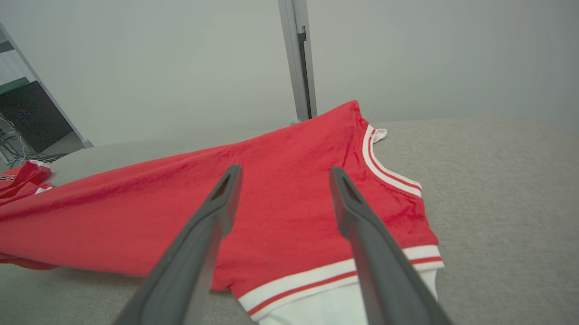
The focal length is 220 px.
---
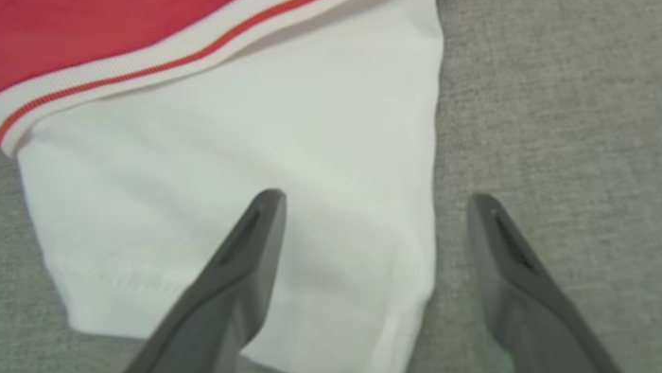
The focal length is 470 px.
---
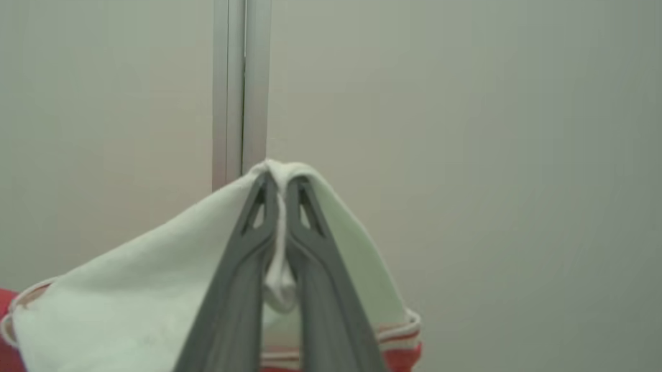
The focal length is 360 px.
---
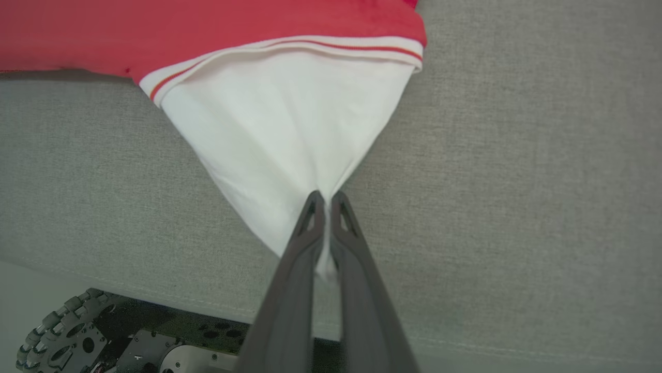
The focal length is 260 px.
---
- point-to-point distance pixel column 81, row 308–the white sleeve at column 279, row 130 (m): 0.20
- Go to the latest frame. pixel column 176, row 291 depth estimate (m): 0.17
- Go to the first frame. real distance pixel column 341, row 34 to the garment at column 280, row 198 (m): 0.50
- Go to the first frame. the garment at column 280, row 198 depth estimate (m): 0.25
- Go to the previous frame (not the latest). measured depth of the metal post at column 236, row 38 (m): 0.44
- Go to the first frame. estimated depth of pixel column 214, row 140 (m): 0.43
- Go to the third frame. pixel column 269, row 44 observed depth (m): 0.43
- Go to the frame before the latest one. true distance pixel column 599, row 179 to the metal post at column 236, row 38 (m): 0.48
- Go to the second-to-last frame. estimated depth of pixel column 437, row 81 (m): 0.44
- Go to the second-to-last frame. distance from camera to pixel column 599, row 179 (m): 0.45
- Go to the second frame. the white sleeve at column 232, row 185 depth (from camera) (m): 0.13
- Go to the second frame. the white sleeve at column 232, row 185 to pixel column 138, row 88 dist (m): 0.05
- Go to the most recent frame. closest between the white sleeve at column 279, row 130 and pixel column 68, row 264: white sleeve at column 279, row 130
